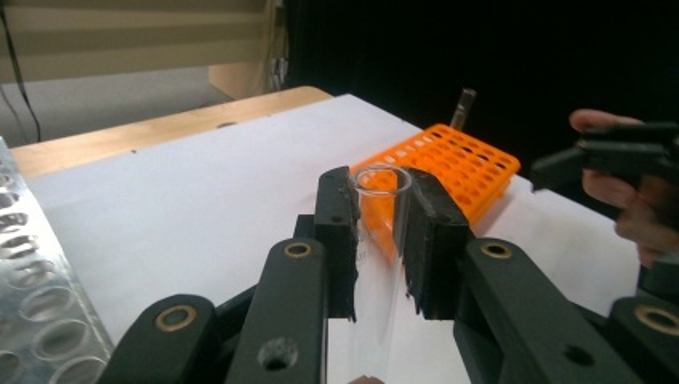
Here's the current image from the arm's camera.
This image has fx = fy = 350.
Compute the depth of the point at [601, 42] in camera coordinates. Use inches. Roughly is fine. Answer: 32 in.
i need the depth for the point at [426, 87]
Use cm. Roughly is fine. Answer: 120 cm.
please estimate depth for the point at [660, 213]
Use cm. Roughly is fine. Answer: 24 cm.
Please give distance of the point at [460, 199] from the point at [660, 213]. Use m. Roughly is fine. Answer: 0.15 m.
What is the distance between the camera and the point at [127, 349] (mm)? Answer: 51 mm.
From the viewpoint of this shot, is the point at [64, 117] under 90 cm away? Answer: No.
